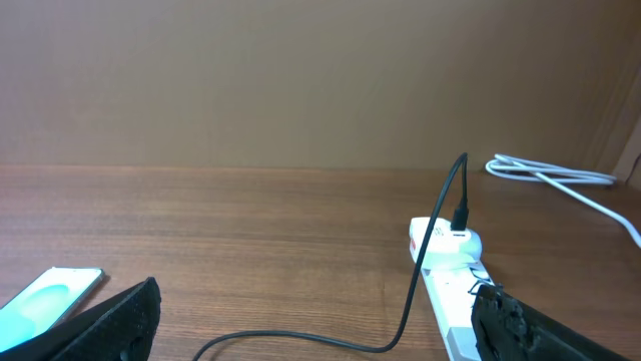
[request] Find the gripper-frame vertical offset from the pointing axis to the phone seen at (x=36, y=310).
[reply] down 0.174 metres
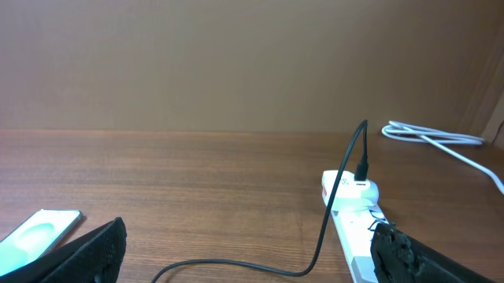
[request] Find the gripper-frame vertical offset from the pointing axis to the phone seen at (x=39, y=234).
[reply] down 0.174 metres
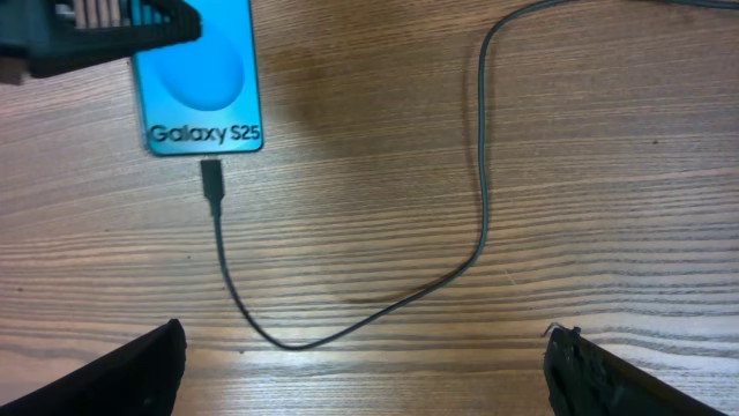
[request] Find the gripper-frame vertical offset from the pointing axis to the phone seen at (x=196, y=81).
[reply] up 0.049 metres
